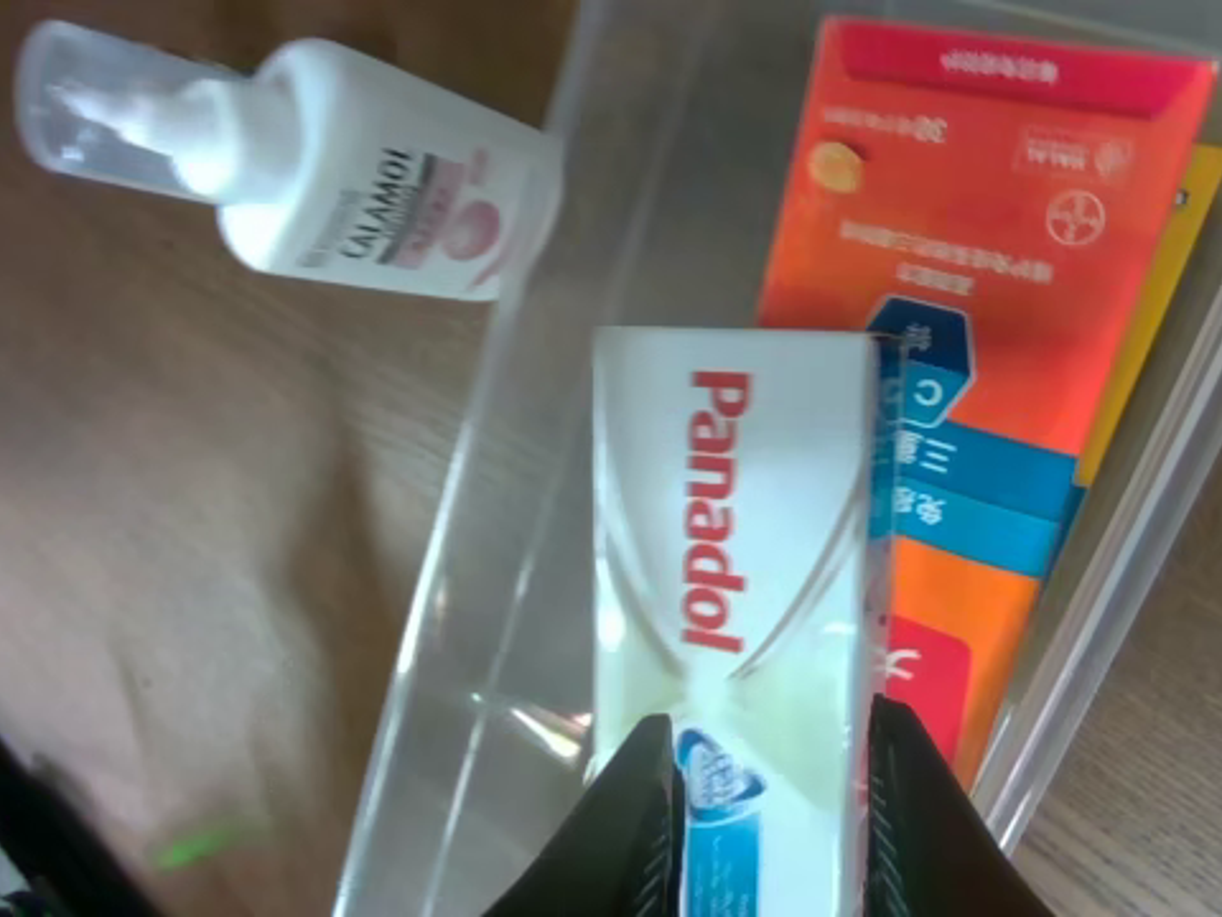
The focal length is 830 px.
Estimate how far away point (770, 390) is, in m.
0.132
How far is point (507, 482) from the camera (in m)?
0.306
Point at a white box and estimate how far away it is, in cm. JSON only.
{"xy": [739, 419], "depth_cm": 13.4}
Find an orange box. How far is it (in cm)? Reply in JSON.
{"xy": [989, 149], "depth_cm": 14.4}
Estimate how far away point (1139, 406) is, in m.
0.211
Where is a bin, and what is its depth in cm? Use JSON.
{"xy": [688, 67], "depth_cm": 26.1}
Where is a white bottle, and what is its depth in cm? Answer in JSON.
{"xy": [383, 189], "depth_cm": 22.0}
